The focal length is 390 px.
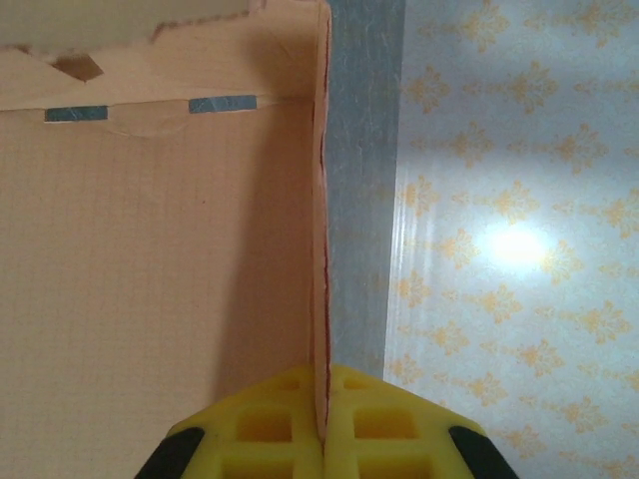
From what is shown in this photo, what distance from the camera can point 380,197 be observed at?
50.6 centimetres

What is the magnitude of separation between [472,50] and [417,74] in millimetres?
71

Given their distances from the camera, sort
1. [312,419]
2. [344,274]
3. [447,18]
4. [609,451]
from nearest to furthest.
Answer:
[312,419], [344,274], [447,18], [609,451]

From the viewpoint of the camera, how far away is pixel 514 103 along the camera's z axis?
0.478 metres

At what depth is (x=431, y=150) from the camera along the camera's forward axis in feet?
1.745

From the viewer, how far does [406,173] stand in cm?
55.4

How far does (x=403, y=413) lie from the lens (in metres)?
0.073

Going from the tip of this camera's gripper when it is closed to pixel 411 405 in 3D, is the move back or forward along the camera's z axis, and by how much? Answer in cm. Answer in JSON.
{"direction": "back", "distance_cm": 1.8}

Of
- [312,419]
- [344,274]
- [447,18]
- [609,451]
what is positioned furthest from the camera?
[609,451]

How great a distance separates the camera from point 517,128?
0.483 m

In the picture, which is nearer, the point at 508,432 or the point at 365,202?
the point at 365,202

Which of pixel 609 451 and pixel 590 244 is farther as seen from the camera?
pixel 609 451

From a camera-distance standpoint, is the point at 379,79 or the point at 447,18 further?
the point at 447,18

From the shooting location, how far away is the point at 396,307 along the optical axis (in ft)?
2.011

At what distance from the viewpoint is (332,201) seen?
0.366 metres

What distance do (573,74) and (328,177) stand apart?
32.9cm

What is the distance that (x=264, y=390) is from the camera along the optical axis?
7.7cm

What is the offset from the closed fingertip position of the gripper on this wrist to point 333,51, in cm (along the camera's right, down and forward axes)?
(0.8, -19.1, 23.4)

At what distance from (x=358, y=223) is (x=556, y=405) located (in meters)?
0.399

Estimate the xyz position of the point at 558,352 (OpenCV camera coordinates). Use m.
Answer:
(0.321, 0.159, 0.527)

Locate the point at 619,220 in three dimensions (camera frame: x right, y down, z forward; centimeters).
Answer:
(35.3, -1.9, 46.1)

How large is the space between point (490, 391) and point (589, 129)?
1.268ft

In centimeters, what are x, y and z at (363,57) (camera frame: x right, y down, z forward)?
(4.0, -17.9, 38.9)

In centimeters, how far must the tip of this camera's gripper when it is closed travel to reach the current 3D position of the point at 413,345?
56.0

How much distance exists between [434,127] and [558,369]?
0.374 m

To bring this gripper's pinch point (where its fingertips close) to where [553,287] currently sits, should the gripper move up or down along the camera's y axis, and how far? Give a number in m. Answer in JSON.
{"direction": "down", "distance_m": 0.033}

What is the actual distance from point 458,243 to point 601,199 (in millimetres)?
176
